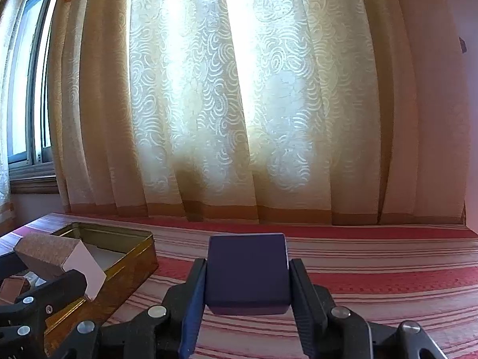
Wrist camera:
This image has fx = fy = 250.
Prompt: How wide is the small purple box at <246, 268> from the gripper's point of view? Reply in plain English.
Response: Close to 3.8 cm.

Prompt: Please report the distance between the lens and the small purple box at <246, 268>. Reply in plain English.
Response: Somewhere near 11.1 cm.

